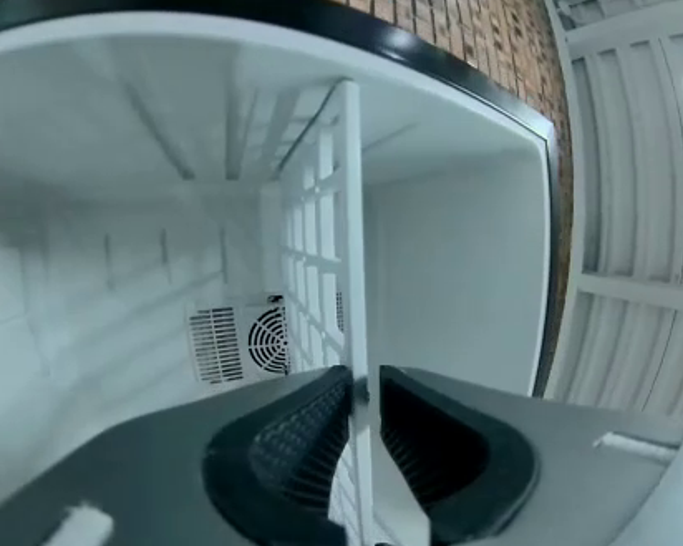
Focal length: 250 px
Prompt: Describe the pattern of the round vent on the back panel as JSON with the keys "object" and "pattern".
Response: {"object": "round vent", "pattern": "concentric rings of dark curved slots"}

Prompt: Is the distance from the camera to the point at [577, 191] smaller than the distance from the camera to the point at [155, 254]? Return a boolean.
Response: False

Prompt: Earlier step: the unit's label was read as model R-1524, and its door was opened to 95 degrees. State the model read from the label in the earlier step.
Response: R-1524

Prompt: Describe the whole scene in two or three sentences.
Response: A gripper with dark ribbed fingers is at the edge of a white rack inside a white, fridge-like compartment. The back panel has a round vent beside a slatted grille. Outside the compartment, there is a brick-like surface and a pale ribbed surface.

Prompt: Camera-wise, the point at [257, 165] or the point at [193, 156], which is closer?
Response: The point at [193, 156]

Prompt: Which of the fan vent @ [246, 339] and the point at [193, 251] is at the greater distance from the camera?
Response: The fan vent @ [246, 339]

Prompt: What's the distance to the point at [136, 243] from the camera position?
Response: 20.7 centimetres

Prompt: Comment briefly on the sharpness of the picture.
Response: Somewhat soft and blurry

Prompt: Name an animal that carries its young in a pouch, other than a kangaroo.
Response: A wombat carries its young in a pouch.

